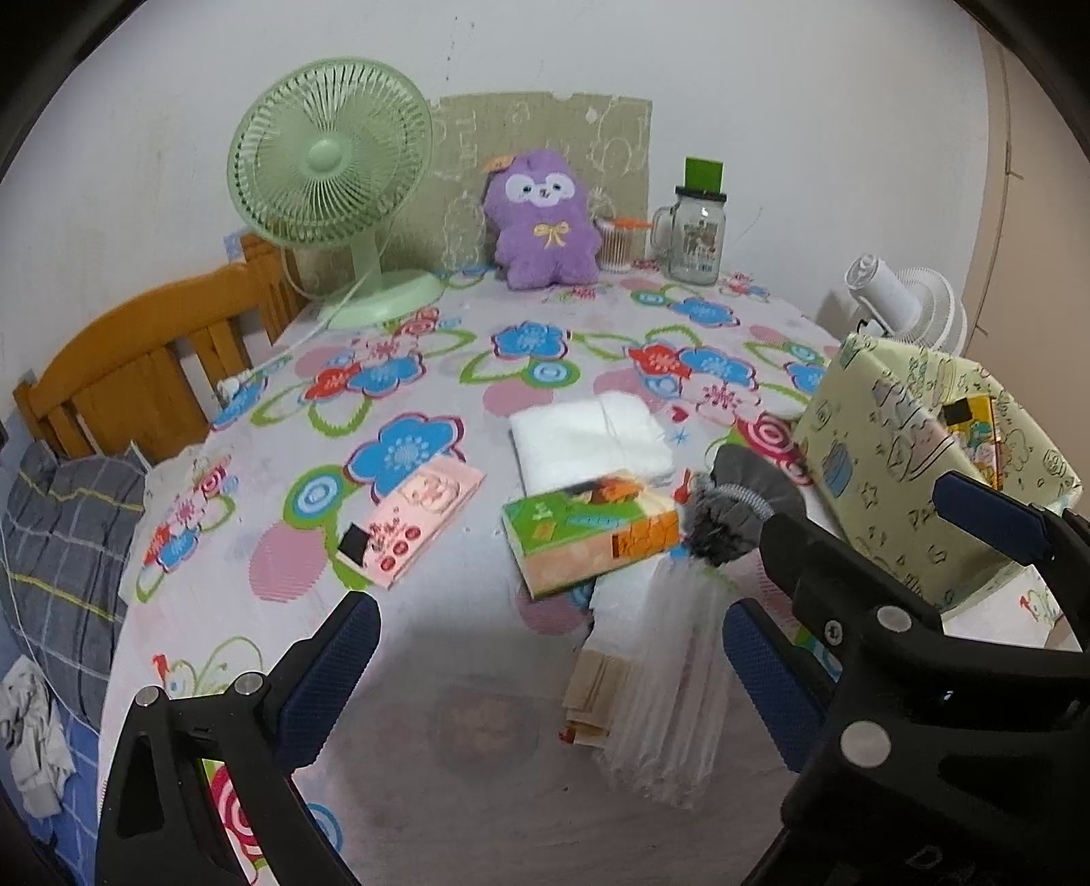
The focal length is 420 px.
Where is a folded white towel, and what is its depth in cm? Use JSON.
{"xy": [590, 440], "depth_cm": 24.1}
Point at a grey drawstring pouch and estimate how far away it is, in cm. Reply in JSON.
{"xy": [740, 508], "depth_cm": 18.4}
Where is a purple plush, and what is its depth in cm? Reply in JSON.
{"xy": [541, 222], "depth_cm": 44.9}
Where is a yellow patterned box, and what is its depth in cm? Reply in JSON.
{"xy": [907, 478], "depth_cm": 15.0}
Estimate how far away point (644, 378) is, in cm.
33.0
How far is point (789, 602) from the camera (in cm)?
18.4
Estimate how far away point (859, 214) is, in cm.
56.4
